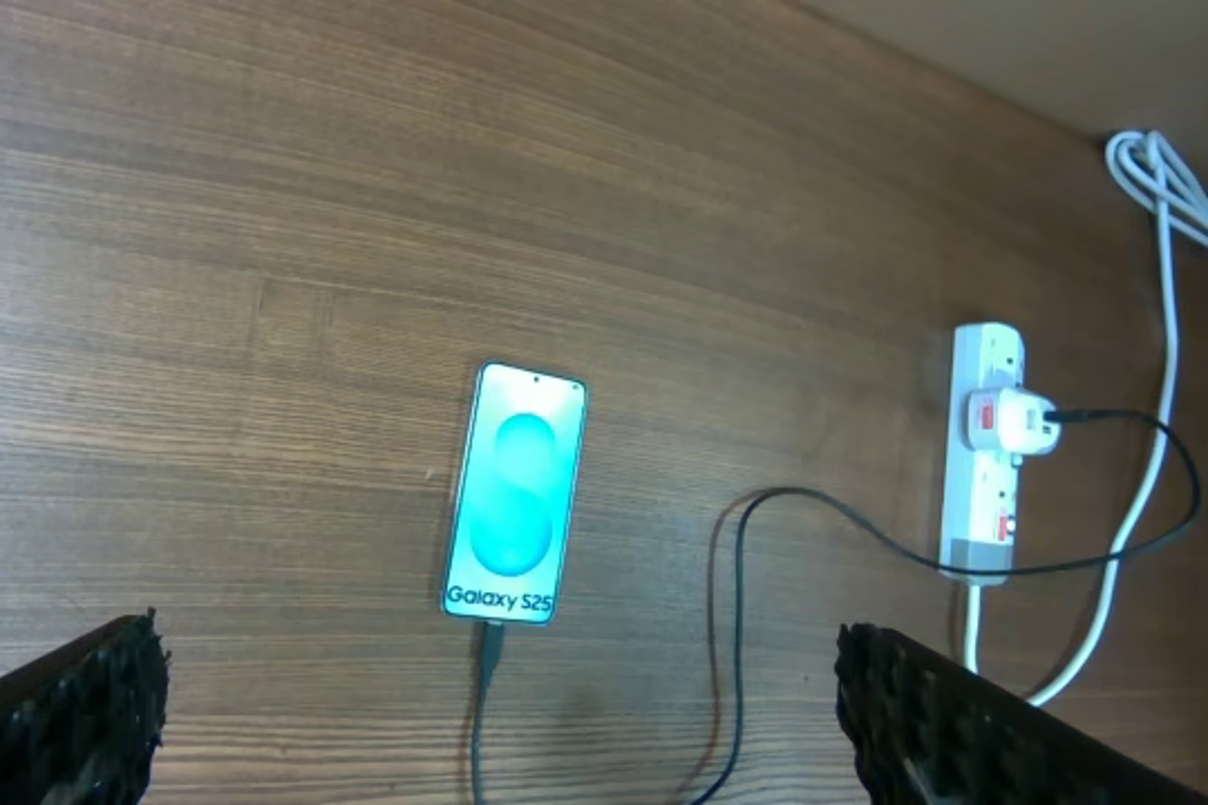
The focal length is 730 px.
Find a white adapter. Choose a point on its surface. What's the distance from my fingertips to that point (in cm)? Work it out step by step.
Where the fingertips would meet: at (509, 660), depth ≈ 9.5 cm
White adapter: at (998, 428), depth ≈ 53.1 cm
Forward = object depth - fingertip depth = 53.1 - 9.5 = 43.6 cm
Right of the fingertips ≈ 35.7 cm
Down from the fingertips ≈ -1.6 cm
Straight-line distance = √(forward² + right² + down²) = √(43.6² + 35.7² + (-1.6)²) = 56.4 cm
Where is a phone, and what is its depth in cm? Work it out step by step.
Position in the image: (526, 412)
Edges: (496, 617), (534, 372)
Size in the image = √((534 - 496)² + (617 - 372)²) = 248 px
True size ≈ 14.3 cm
Distance = focal length × true size / size in the image = 730 × 14.3 / 248 = 42.1 cm
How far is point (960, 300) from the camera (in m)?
0.595
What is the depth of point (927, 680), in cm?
8.0
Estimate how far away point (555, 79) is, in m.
0.455
